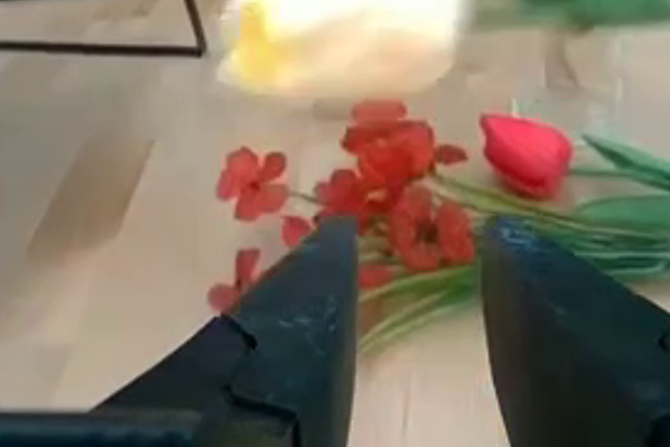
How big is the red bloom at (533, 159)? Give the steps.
Actual size: about 4.1 cm
Endpoints: (485, 147), (568, 168)
Apparent size = sqrt((568 - 485)^2 + (168 - 147)^2) = 86 px
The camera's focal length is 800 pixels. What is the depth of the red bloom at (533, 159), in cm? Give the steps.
Depth = focal length * actual size / apparent size = 800 * 4.1 / 86 = 38.1 cm
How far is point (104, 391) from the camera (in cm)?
34.3
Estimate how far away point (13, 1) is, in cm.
67.9
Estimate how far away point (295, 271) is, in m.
0.085
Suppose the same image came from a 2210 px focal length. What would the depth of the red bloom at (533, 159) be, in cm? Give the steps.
Depth = focal length * actual size / apparent size = 2210 * 4.1 / 86 = 105.4 cm
